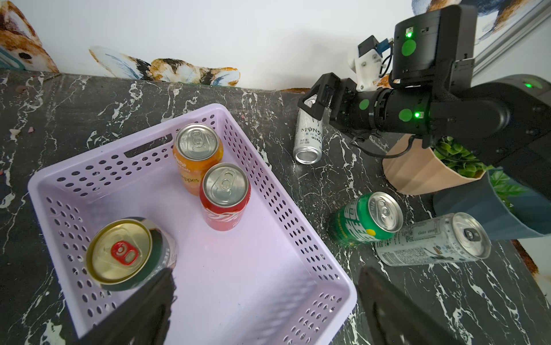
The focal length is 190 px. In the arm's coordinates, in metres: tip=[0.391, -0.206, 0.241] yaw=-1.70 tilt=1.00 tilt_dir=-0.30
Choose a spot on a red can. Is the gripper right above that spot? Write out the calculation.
Red can: at (224, 192)
Going straight down, the gripper lands at: (232, 281)
Gap right in the image ≈ -0.025 m
Gap up in the image ≈ 0.087 m
Image right, in the arm's axes = (cos(yaw), sin(yaw)) = (cos(-1.70), sin(-1.70)) = (-0.129, -0.992)
Image up, in the arm's axes = (-sin(yaw), cos(yaw)) = (0.992, -0.129)
Move = gap right × image right + gap up × image up = -0.025 × (-0.129, -0.992) + 0.087 × (0.992, -0.129) = (0.090, 0.014) m
Goal = tip + move = (0.391, -0.206) + (0.090, 0.014) = (0.481, -0.192) m
Distance to move = √(0.090² + 0.014²) = 0.091 m
Lined up (within 0.02 m)? 0.091 ≥ 0.02, so no
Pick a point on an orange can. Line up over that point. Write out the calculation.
Orange can: at (198, 150)
Going straight down, the gripper lands at: (232, 281)
Gap right in the image ≈ -0.064 m
Gap up in the image ≈ 0.138 m
Image right, in the arm's axes = (cos(yaw), sin(yaw)) = (cos(-1.70), sin(-1.70)) = (-0.129, -0.992)
Image up, in the arm's axes = (-sin(yaw), cos(yaw)) = (0.992, -0.129)
Move = gap right × image right + gap up × image up = -0.064 × (-0.129, -0.992) + 0.138 × (0.992, -0.129) = (0.145, 0.046) m
Goal = tip + move = (0.391, -0.206) + (0.145, 0.046) = (0.536, -0.160) m
Distance to move = √(0.145² + 0.046²) = 0.152 m
Already lined up (within 0.02 m)? 0.152 ≥ 0.02, so no
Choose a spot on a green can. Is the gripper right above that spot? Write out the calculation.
Green can: at (368, 220)
Going straight down, the gripper lands at: (232, 281)
Gap right in the image ≈ 0.171 m
Gap up in the image ≈ 0.067 m
Image right, in the arm's axes = (cos(yaw), sin(yaw)) = (cos(-1.70), sin(-1.70)) = (-0.129, -0.992)
Image up, in the arm's axes = (-sin(yaw), cos(yaw)) = (0.992, -0.129)
Move = gap right × image right + gap up × image up = 0.171 × (-0.129, -0.992) + 0.067 × (0.992, -0.129) = (0.044, -0.178) m
Goal = tip + move = (0.391, -0.206) + (0.044, -0.178) = (0.435, -0.384) m
Distance to move = √(0.044² + (-0.178)²) = 0.183 m
Lined up (within 0.02 m)? 0.183 ≥ 0.02, so no
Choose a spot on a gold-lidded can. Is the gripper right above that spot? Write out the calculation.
Gold-lidded can: at (131, 249)
Going straight down, the gripper lands at: (232, 281)
Gap right in the image ≈ -0.107 m
Gap up in the image ≈ 0.025 m
Image right, in the arm's axes = (cos(yaw), sin(yaw)) = (cos(-1.70), sin(-1.70)) = (-0.129, -0.992)
Image up, in the arm's axes = (-sin(yaw), cos(yaw)) = (0.992, -0.129)
Move = gap right × image right + gap up × image up = -0.107 × (-0.129, -0.992) + 0.025 × (0.992, -0.129) = (0.039, 0.103) m
Goal = tip + move = (0.391, -0.206) + (0.039, 0.103) = (0.430, -0.103) m
Distance to move = √(0.039² + 0.103²) = 0.110 m
Lined up (within 0.02 m)? 0.110 ≥ 0.02, so no
